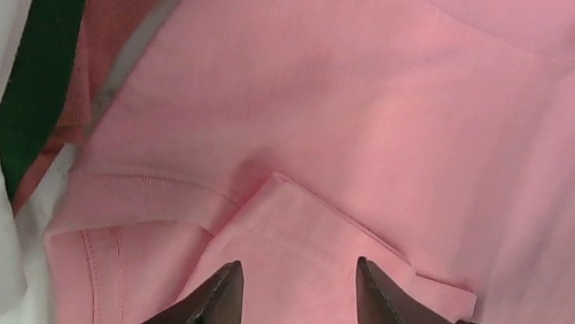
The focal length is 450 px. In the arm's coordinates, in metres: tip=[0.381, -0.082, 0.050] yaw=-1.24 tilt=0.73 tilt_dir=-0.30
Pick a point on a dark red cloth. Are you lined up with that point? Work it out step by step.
Dark red cloth: at (118, 8)
Spot straight below the gripper: (255, 237)
Gap right in the image ≈ -0.043 m
Gap up in the image ≈ 0.082 m
Image right, in the arm's axes = (cos(yaw), sin(yaw)) = (cos(-1.24), sin(-1.24)) = (0.325, -0.946)
Image up, in the arm's axes = (-sin(yaw), cos(yaw)) = (0.946, 0.325)
Move = gap right · image right + gap up · image up = -0.043 · (0.325, -0.946) + 0.082 · (0.946, 0.325) = (0.064, 0.067) m
Goal = tip + move = (0.381, -0.082) + (0.064, 0.067) = (0.445, -0.015) m
Length of the move = √(0.064² + 0.067²) = 0.093 m
Lined up (within 0.02 m)? 0.093 ≥ 0.02, so no
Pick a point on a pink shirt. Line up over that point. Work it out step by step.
Pink shirt: at (411, 112)
Spot straight below the gripper: (255, 237)
Gap right in the image ≈ 0.075 m
Gap up in the image ≈ 0.046 m
Image right, in the arm's axes = (cos(yaw), sin(yaw)) = (cos(-1.24), sin(-1.24)) = (0.325, -0.946)
Image up, in the arm's axes = (-sin(yaw), cos(yaw)) = (0.946, 0.325)
Move = gap right · image right + gap up · image up = 0.075 · (0.325, -0.946) + 0.046 · (0.946, 0.325) = (0.068, -0.056) m
Goal = tip + move = (0.381, -0.082) + (0.068, -0.056) = (0.449, -0.138) m
Length of the move = √(0.068² + (-0.056)²) = 0.088 m
Lined up to begin with (within 0.02 m)? 0.088 ≥ 0.02, so no
